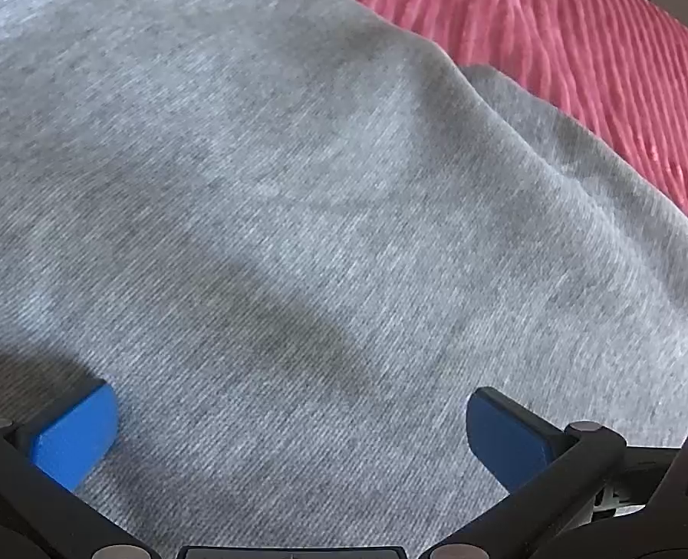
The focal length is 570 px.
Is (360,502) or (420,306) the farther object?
(420,306)

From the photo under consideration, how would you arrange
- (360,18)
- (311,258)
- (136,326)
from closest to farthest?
1. (136,326)
2. (311,258)
3. (360,18)

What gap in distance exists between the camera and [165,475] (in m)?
0.143

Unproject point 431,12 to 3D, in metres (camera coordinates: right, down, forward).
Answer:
(0.056, -0.160, 0.319)

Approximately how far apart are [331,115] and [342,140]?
0.011 metres

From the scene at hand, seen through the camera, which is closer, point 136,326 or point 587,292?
point 136,326

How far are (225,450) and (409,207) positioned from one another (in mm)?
113

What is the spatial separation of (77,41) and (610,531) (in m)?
0.212

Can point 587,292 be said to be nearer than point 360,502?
No

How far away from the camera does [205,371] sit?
16.4cm

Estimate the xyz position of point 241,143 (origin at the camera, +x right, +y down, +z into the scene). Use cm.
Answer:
(-3.6, -4.9, 19.8)

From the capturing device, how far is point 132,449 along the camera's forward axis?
143mm

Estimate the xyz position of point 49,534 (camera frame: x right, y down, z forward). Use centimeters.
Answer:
(-3.7, 3.4, 6.2)

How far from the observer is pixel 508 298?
0.715ft

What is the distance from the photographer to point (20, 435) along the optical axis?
9.1 cm

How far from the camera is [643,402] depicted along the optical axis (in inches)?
8.71

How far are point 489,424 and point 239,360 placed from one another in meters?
0.078

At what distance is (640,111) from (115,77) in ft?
1.157

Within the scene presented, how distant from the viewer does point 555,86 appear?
31.4 centimetres

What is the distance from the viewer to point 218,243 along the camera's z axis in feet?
0.596

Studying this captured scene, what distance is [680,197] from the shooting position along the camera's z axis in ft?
1.038

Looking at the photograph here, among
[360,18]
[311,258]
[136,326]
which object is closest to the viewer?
[136,326]

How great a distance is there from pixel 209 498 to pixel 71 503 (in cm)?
8.0
